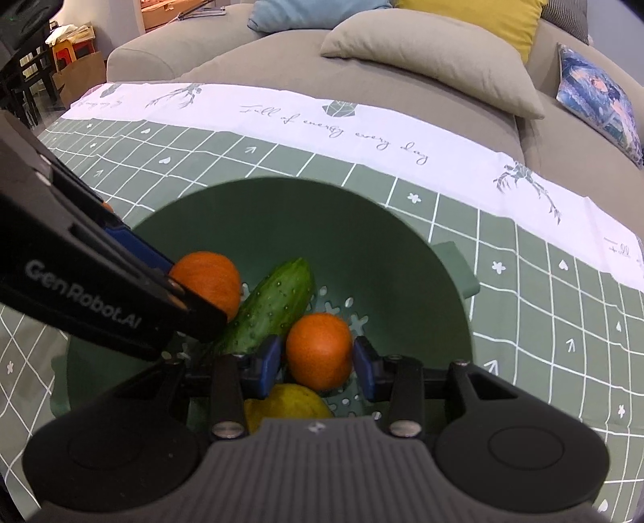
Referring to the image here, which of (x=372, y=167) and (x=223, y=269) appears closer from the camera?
(x=223, y=269)

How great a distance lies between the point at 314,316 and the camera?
169mm

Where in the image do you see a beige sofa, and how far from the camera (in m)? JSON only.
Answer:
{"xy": [403, 60], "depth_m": 0.441}

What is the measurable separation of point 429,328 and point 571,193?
1.318 ft

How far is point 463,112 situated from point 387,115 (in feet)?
0.517

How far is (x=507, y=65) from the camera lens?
1.315 feet

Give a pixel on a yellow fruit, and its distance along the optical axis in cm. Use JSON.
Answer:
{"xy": [290, 402], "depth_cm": 13.0}

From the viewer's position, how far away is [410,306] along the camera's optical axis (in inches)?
6.50

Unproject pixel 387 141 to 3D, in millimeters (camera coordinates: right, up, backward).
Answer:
(87, 161, -343)

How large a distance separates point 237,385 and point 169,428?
2.7cm

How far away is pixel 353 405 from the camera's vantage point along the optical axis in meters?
0.179

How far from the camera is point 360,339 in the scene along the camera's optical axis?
13.3 centimetres

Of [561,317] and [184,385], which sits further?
[561,317]

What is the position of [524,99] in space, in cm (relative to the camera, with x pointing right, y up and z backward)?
(36.7, 30.6, -37.6)

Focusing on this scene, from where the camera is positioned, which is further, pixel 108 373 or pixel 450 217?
pixel 450 217

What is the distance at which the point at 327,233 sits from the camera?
0.189 meters

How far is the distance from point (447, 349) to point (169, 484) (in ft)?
0.430

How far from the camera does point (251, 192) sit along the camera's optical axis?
17.7 cm

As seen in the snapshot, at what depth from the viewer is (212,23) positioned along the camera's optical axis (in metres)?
0.622
